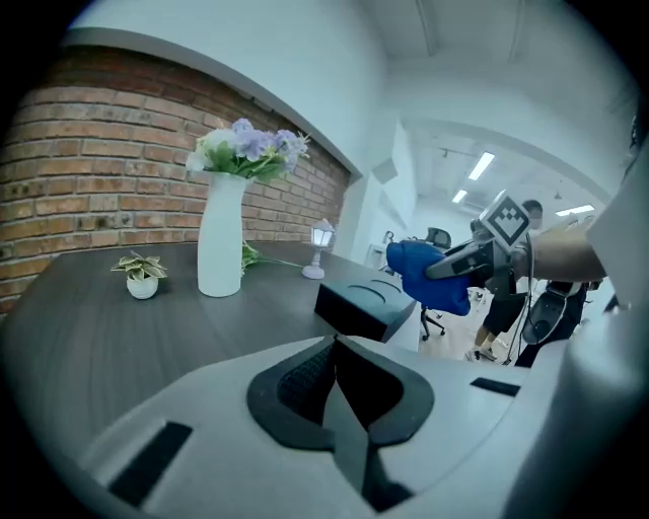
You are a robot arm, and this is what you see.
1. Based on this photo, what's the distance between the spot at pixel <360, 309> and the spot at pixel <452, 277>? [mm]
162mm
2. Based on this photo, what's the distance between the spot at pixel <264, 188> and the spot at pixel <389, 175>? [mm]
1338mm
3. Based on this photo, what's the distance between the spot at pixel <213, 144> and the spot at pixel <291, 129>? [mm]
769mm
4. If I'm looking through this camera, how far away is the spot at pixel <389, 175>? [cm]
145.1cm
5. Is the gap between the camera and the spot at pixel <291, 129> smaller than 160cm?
Yep
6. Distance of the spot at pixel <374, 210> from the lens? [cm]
159.4cm
